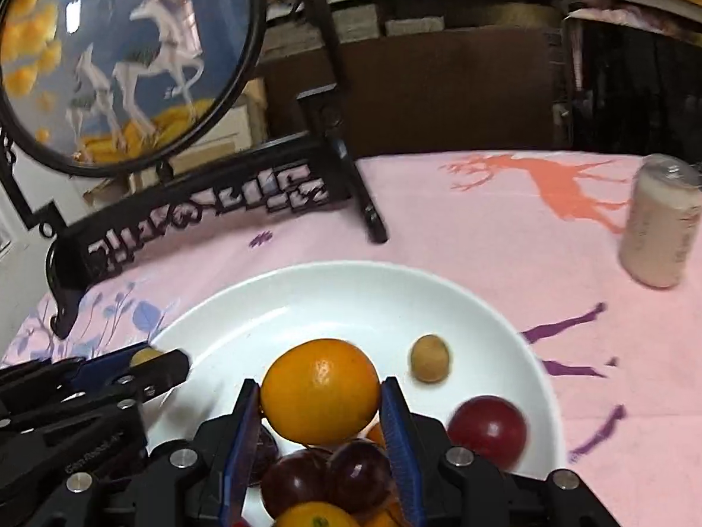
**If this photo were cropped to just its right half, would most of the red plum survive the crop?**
yes

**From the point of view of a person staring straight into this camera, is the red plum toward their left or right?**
left

